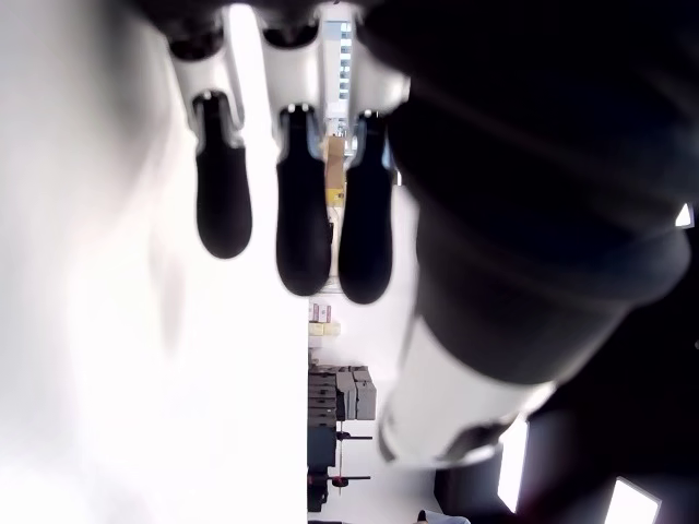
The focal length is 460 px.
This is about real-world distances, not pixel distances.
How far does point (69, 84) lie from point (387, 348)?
11.611 feet

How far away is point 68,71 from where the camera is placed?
6.7cm

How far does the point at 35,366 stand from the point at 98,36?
0.068 m

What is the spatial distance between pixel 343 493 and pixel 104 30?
3.776 m

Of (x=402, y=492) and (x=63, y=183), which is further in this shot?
(x=402, y=492)

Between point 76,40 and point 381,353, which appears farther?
point 381,353

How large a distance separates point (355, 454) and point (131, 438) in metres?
3.659

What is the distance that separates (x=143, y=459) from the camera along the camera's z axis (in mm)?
109

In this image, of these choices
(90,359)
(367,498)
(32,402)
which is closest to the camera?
(32,402)

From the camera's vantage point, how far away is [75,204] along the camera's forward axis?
3.10 inches

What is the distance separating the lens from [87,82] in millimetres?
75

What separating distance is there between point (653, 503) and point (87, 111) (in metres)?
2.332

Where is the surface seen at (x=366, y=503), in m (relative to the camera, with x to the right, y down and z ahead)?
(0.157, 1.965, 3.348)

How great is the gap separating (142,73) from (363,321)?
348.8 centimetres

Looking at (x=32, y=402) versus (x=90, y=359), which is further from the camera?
(x=90, y=359)

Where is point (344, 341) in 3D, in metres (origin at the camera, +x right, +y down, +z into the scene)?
(-0.020, 0.593, 3.519)

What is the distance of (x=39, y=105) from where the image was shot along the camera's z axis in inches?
2.38

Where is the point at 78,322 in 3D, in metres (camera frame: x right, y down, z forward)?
(-0.056, 0.012, 0.081)

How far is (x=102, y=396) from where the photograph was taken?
9.0 cm

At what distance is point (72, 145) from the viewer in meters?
0.074

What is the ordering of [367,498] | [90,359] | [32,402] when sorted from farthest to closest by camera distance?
[367,498] > [90,359] > [32,402]

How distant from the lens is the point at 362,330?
11.609 ft

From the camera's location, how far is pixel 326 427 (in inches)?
112.53
